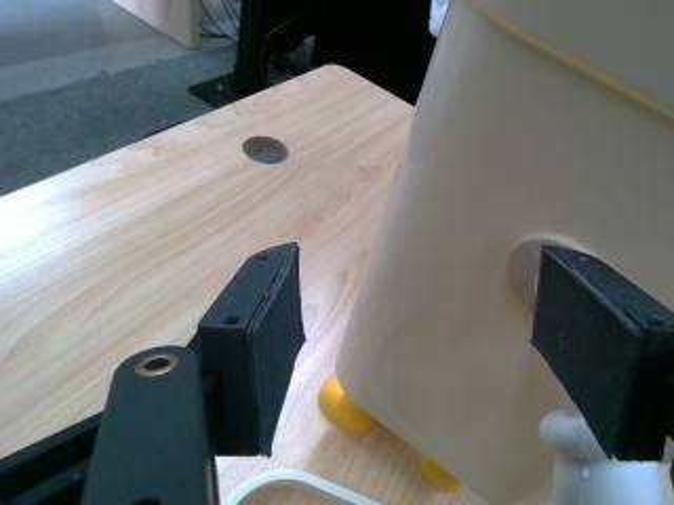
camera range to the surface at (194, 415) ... 2 inches.
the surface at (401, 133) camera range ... 23 inches.
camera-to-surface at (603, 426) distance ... 3 inches.
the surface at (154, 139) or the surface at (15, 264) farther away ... The surface at (154, 139).
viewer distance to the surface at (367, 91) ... 26 inches.
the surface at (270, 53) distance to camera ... 66 inches.
